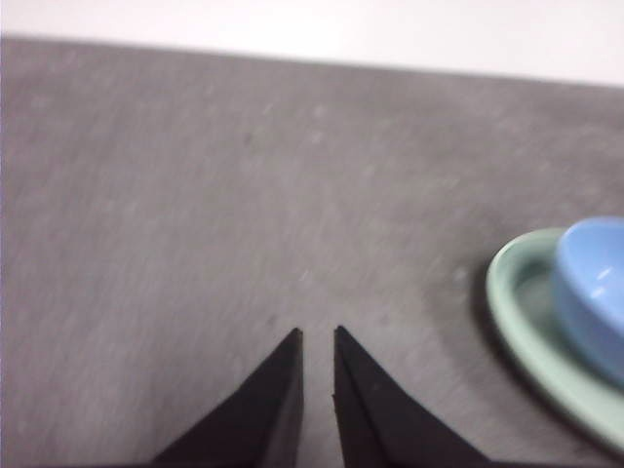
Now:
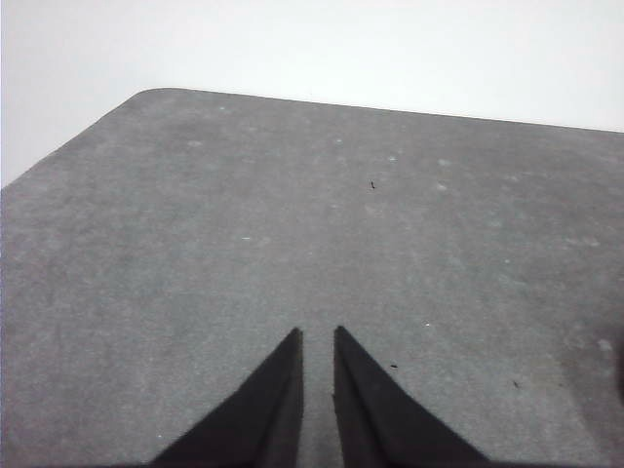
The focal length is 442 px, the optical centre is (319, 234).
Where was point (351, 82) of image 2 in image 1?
[219, 26]
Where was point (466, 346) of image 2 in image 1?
[340, 291]
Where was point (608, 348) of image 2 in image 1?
[463, 275]
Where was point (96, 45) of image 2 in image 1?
out of view
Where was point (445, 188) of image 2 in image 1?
[320, 138]
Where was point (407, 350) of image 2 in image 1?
[285, 303]
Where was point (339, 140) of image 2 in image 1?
[211, 91]
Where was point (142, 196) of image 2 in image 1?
out of view
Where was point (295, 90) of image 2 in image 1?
[157, 35]
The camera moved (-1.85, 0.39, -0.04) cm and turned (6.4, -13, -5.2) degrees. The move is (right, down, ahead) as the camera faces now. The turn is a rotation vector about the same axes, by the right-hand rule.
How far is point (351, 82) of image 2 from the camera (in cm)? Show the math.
Same point in image 1: (219, 26)
Lens distortion: small
Without the rotation = (219, 26) rotated by (-6.4, 13, 5.2) degrees = (339, 84)
Shift in x = 339 - 351 = -12 px
Pixels from centre = 339 - 319 = 20 px
Depth = (focal length * move right - pixels from centre * move ahead) / shift = (442 * (-1.85) - 20 * (-0.04)) / (-12) = (-817.7 - (-0.8)) / (-12) = -816.9 / (-12) = 68.1 cm
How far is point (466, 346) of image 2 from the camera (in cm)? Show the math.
Same point in image 1: (340, 291)
Lens distortion: small
Without the rotation = (340, 291) rotated by (-6.4, 13, 5.2) degrees = (437, 352)
Shift in x = 437 - 466 = -29 px
Pixels from centre = 437 - 319 = 118 px
Depth = (focal length * move right - pixels from centre * move ahead) / shift = (442 * (-1.85) - 118 * (-0.04)) / (-29) = (-817.7 - (-4.72)) / (-29) = -812.98 / (-29) = 28.0 cm
